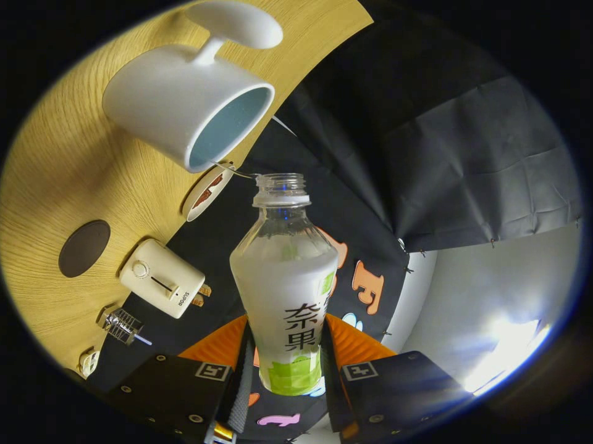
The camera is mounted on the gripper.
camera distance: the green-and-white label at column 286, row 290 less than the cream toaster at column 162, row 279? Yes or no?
yes
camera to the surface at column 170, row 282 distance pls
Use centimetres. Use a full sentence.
The camera is separated from the surface at column 170, row 282 by 27 centimetres.
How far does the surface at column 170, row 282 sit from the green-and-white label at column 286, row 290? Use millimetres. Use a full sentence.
The 3D distance between the green-and-white label at column 286, row 290 and the surface at column 170, row 282 comes to 280 millimetres.
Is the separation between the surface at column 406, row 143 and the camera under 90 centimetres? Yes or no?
yes
